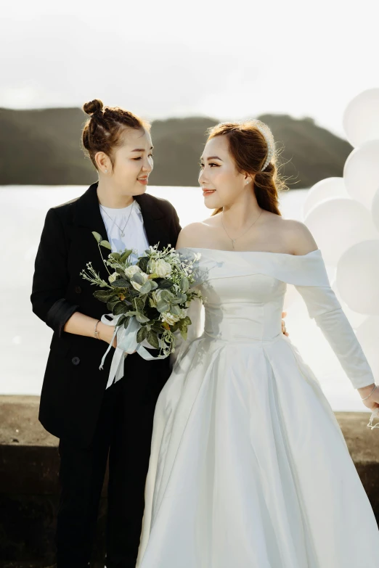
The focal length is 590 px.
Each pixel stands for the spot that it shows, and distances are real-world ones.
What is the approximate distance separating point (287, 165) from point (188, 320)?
9.70 ft

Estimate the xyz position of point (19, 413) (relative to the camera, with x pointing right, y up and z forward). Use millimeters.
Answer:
(-752, -574, 2602)

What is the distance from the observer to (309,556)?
1722 mm

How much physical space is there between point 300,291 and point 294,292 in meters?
0.44

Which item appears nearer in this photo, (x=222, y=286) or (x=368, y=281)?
(x=222, y=286)

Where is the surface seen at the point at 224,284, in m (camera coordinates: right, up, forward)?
(0.11, 0.00, 1.86)

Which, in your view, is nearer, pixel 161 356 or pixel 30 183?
pixel 161 356

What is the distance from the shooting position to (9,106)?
4207 millimetres

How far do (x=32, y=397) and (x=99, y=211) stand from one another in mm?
1302

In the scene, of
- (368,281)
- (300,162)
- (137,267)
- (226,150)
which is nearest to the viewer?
(137,267)

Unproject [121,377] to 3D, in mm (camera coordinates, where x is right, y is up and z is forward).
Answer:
(-207, -285, 1796)

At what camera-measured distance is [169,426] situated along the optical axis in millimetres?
1851

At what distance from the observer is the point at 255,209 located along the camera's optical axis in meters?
2.03

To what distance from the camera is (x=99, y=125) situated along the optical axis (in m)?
1.85

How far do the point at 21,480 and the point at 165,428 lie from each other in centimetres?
85

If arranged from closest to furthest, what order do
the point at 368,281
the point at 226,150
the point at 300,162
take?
1. the point at 226,150
2. the point at 368,281
3. the point at 300,162

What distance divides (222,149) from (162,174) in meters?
2.41

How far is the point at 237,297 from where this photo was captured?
6.16 ft

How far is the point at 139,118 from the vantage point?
1.87 m

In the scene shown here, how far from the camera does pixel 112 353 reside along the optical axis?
1.87 meters

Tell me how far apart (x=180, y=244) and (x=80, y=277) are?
1.17 ft

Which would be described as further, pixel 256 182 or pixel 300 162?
pixel 300 162

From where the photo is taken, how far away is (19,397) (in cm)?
280
